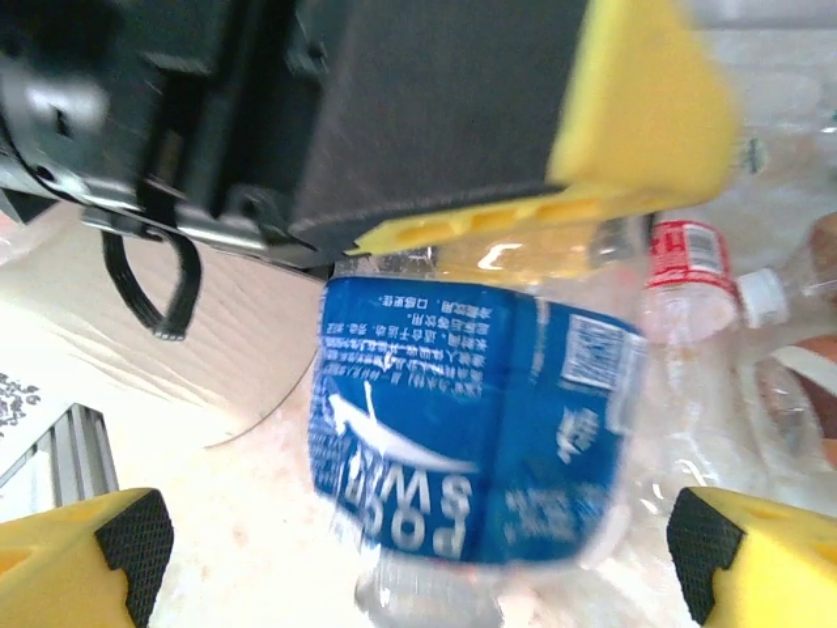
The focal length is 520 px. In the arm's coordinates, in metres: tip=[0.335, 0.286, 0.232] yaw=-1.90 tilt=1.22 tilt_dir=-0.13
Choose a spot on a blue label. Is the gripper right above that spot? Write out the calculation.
Blue label: pixel (471, 432)
Spot straight below the gripper: (422, 514)
Error right in the image ≈ 0.016 m
Error up in the image ≈ 0.005 m
Image right, in the arm's axes = (cos(yaw), sin(yaw)) = (cos(-1.90), sin(-1.90)) = (-0.323, -0.946)
Image up, in the arm's axes = (-sin(yaw), cos(yaw)) = (0.946, -0.323)
Move = error right · image right + error up · image up = 0.016 · (-0.323, -0.946) + 0.005 · (0.946, -0.323) = (0.000, -0.017) m
Goal = tip + move = (0.335, 0.286) + (0.000, -0.017) = (0.335, 0.269) m
Length of the move = √(0.000² + (-0.017)²) = 0.017 m
Lined up (within 0.02 m)? 0.017 < 0.02, so yes
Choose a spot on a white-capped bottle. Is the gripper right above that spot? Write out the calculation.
White-capped bottle: pixel (761, 300)
Spot straight below the gripper: (422, 514)
Error right in the image ≈ 0.110 m
Error up in the image ≈ 0.146 m
Image right, in the arm's axes = (cos(yaw), sin(yaw)) = (cos(-1.90), sin(-1.90)) = (-0.323, -0.946)
Image up, in the arm's axes = (-sin(yaw), cos(yaw)) = (0.946, -0.323)
Move = error right · image right + error up · image up = 0.110 · (-0.323, -0.946) + 0.146 · (0.946, -0.323) = (0.103, -0.151) m
Goal = tip + move = (0.335, 0.286) + (0.103, -0.151) = (0.438, 0.135) m
Length of the move = √(0.103² + (-0.151)²) = 0.183 m
Lined up (within 0.02 m)? 0.183 ≥ 0.02, so no
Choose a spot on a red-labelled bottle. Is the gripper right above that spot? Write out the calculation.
Red-labelled bottle: pixel (687, 255)
Spot straight below the gripper: (422, 514)
Error right in the image ≈ 0.084 m
Error up in the image ≈ 0.176 m
Image right, in the arm's axes = (cos(yaw), sin(yaw)) = (cos(-1.90), sin(-1.90)) = (-0.323, -0.946)
Image up, in the arm's axes = (-sin(yaw), cos(yaw)) = (0.946, -0.323)
Move = error right · image right + error up · image up = 0.084 · (-0.323, -0.946) + 0.176 · (0.946, -0.323) = (0.139, -0.136) m
Goal = tip + move = (0.335, 0.286) + (0.139, -0.136) = (0.474, 0.150) m
Length of the move = √(0.139² + (-0.136)²) = 0.194 m
Lined up (within 0.02 m)? 0.194 ≥ 0.02, so no
